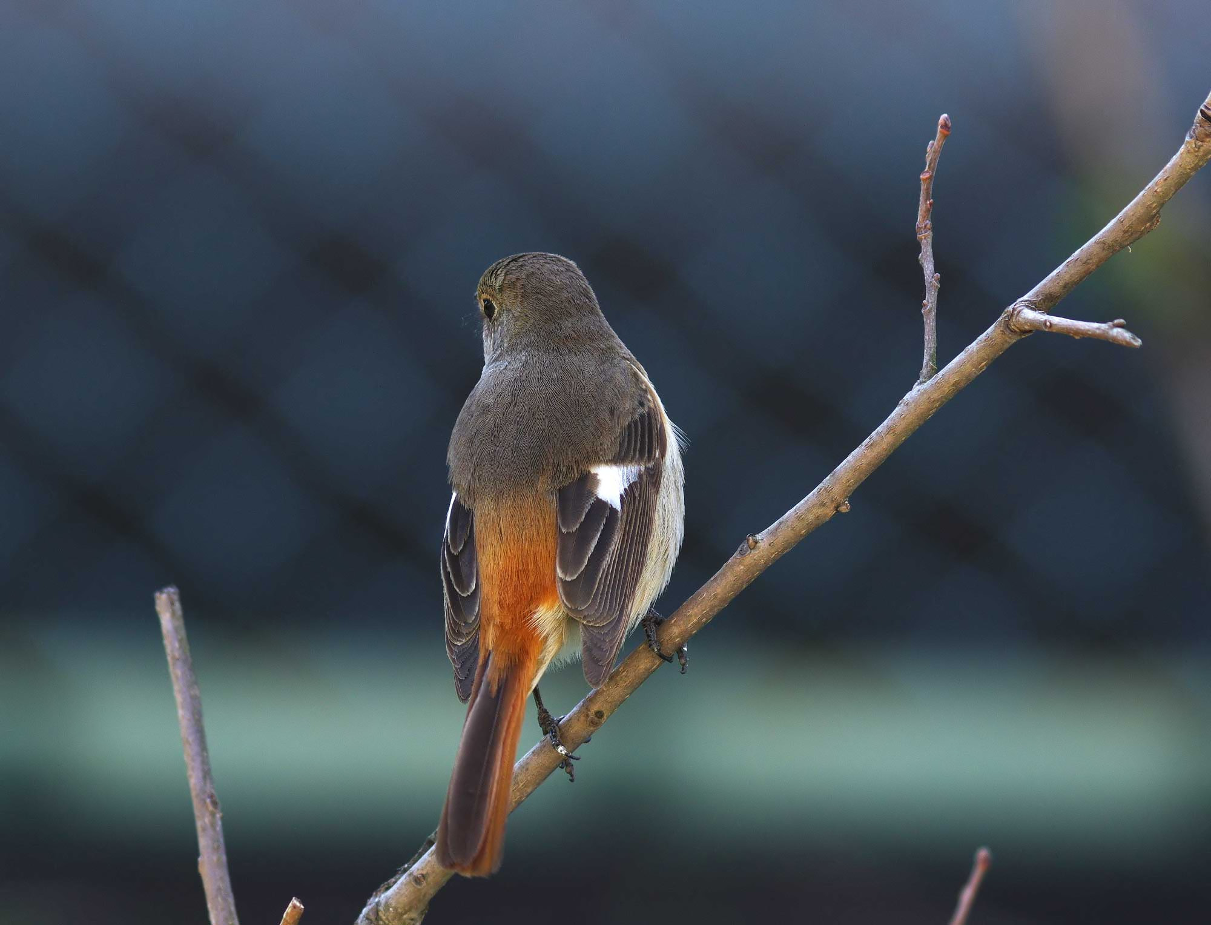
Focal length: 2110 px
How far from the camera would you say the point at 1087,97 is (centimeters)?
Roughly 50.7 centimetres
How much distance separates the camera from the bird at pixel 546,524 (centimeters)?
Roughly 47.0 centimetres
What distance is there between the bare branch at pixel 929,248 and the bird at pixel 546,524 (centimeters)?
Roughly 11.7 centimetres
Is the point at 1089,112 nearer than 90 centimetres to the camera or not?
Yes
From the camera, how far is the bare branch at pixel 929,248 (centimeters)?
Roughly 39.8 centimetres
depth of the point at 1193,398
Give it in centimeters.
Roughly 47.6 centimetres
